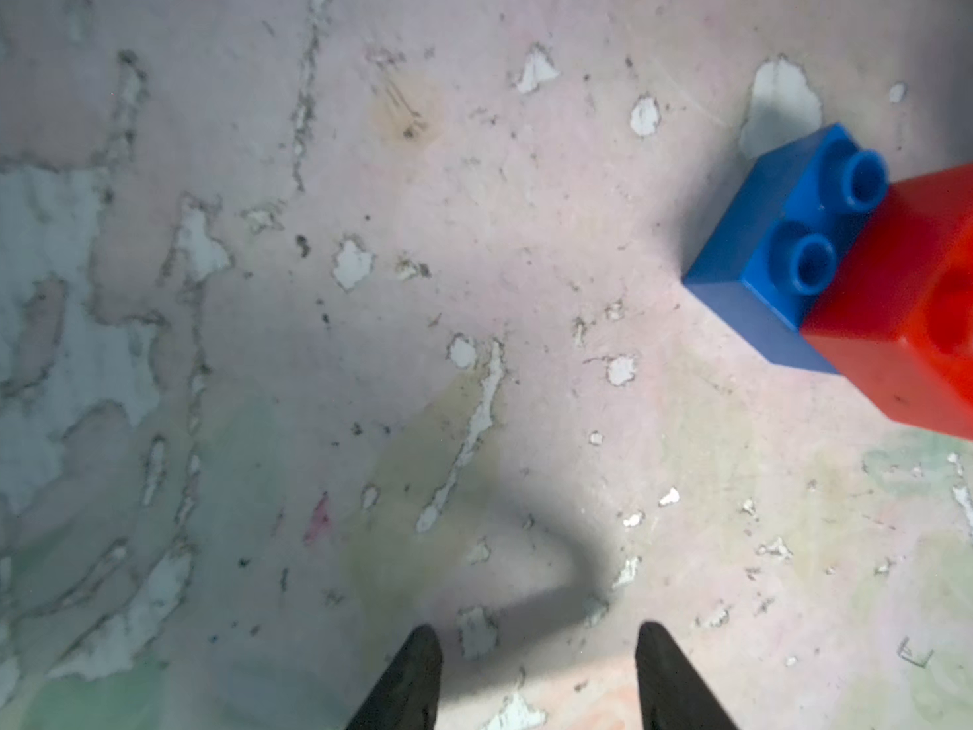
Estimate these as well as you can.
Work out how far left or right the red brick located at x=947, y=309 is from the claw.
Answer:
5.9 centimetres right, roughly.
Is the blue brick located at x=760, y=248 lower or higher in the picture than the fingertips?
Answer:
The blue brick located at x=760, y=248 is higher in the picture.
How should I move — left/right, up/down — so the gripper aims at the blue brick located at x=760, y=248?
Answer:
4.0 centimetres right and 7.1 centimetres up to line up with the blue brick located at x=760, y=248.
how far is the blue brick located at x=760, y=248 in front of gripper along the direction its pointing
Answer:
1.8 centimetres along the approach axis.
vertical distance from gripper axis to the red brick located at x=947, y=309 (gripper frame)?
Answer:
That's 6.7 centimetres up, gripper frame.
